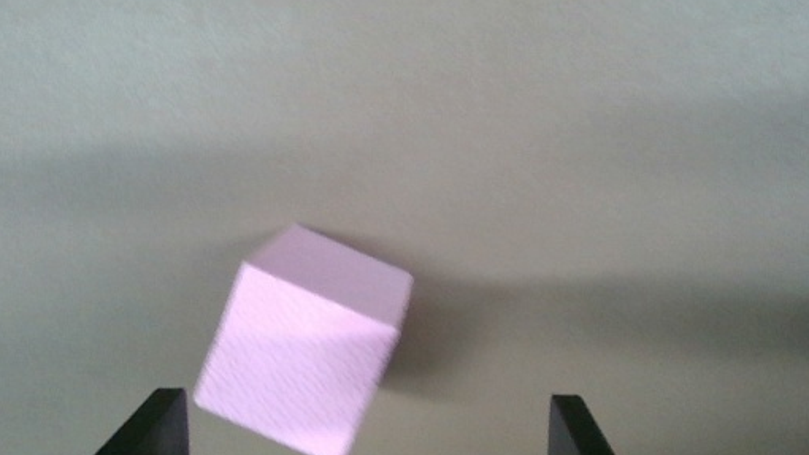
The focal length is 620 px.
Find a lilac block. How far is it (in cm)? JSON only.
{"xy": [313, 319], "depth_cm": 21.7}
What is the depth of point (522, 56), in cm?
25.2
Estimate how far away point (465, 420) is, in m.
0.29
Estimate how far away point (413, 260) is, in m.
0.28
